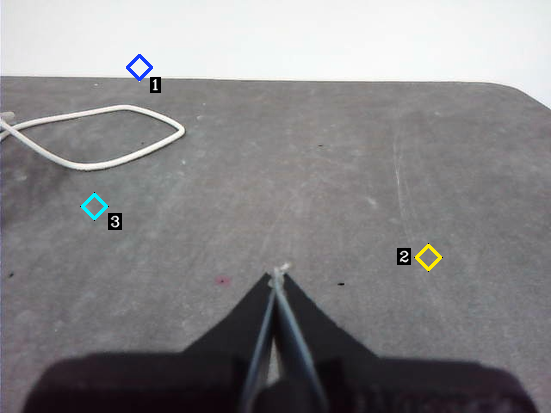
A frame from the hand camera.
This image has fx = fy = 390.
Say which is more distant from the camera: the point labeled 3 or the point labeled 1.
The more distant is the point labeled 1.
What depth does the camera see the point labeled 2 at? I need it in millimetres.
Roughly 315 millimeters from the viewpoint.
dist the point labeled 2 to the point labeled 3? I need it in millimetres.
The distance is about 302 millimeters.
